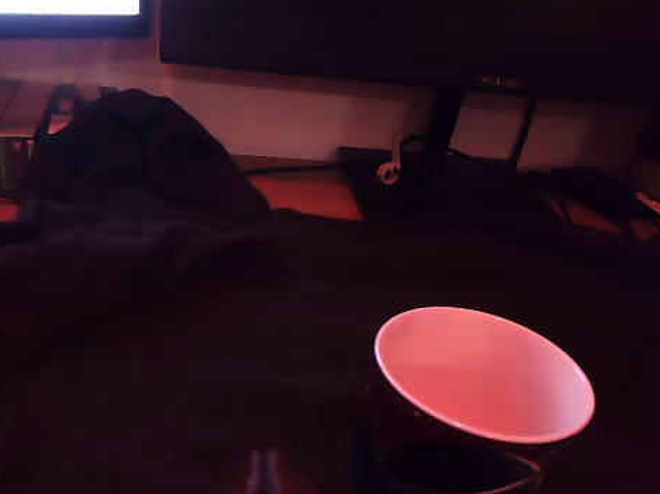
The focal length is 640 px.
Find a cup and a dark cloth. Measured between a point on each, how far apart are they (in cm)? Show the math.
Cup: at (474, 396), depth ≈ 29.0 cm
Dark cloth: at (13, 416), depth ≈ 30.2 cm
Difference across the image ≈ 21.3 cm
Depth difference = 30.2 - 29.0 = 1.2 cm
Distance = sqrt(difference across the image^2 + depth difference^2) = sqrt(21.3^2 + 1.2^2) = 21.3 cm
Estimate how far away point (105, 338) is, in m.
0.35
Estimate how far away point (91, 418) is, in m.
0.31
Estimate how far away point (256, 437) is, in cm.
30.5
